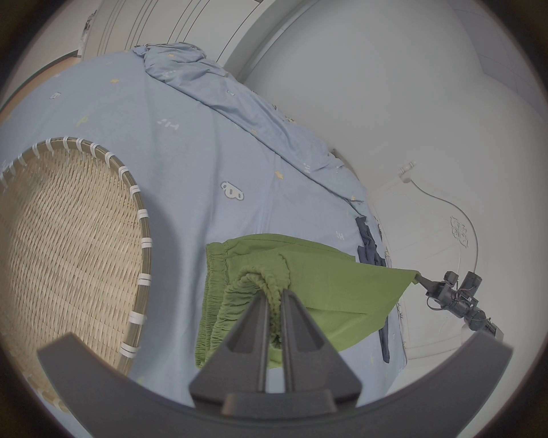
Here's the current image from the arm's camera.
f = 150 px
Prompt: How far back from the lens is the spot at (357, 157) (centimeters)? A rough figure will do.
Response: I'd say 152 cm.

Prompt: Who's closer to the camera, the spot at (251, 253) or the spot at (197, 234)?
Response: The spot at (197, 234) sits closer.

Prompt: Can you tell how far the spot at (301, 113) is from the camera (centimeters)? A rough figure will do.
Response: It's roughly 123 cm from the lens.

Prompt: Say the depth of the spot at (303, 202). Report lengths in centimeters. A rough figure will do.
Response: I'd estimate 45 cm.

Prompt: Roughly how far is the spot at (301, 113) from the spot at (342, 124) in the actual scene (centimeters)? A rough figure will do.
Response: The distance is about 43 cm.

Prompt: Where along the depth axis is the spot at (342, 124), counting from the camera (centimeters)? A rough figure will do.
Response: Looks like 126 cm.

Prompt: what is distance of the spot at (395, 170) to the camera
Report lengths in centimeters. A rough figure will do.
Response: Around 109 cm.

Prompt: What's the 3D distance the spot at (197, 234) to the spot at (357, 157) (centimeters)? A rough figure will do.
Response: roughly 187 cm

